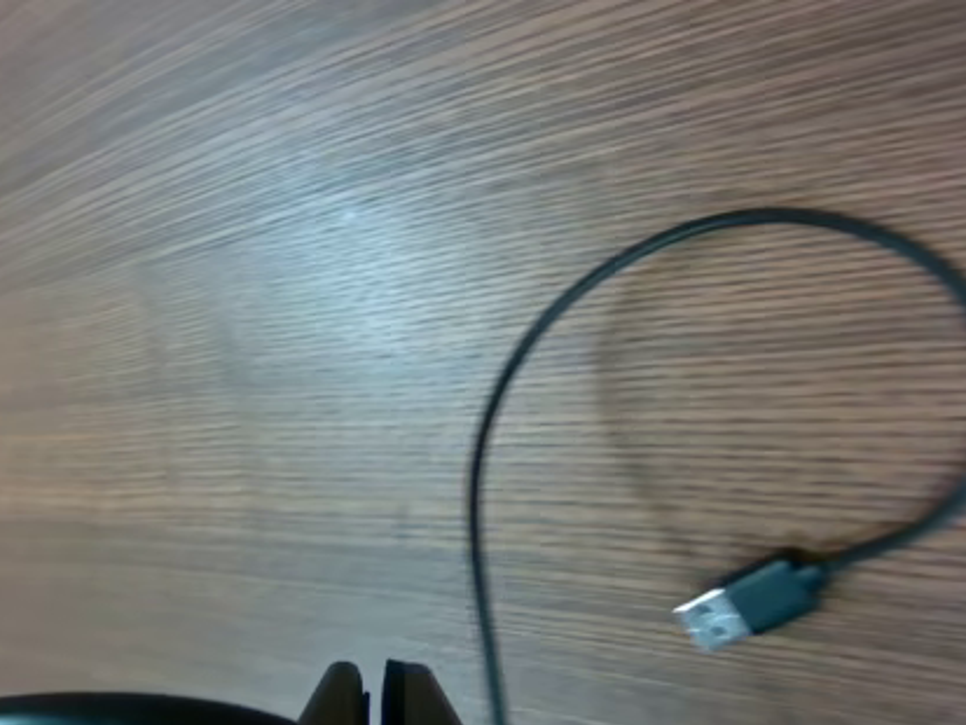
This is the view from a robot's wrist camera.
The true width of the USB plug at <761, 597> is 15 mm.
At its longest, the USB plug at <761, 597> measures roughly 34 mm.
The z-distance from the camera to the USB plug at <761, 597> is 176 mm.
